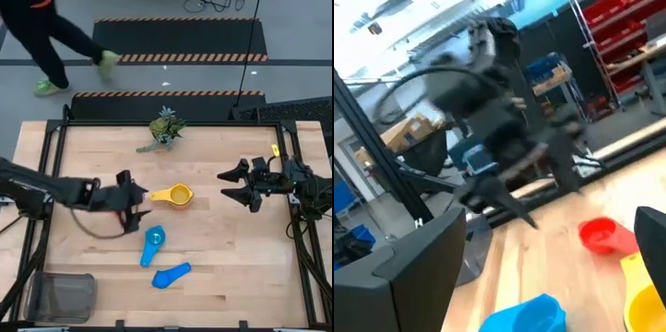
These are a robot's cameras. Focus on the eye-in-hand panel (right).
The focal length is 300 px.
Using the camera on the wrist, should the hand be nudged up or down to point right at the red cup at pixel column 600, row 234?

Nudge it down.

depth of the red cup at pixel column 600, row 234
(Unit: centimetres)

45.8 cm or so.

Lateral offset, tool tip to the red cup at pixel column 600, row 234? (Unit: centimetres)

It's 11.1 cm right.

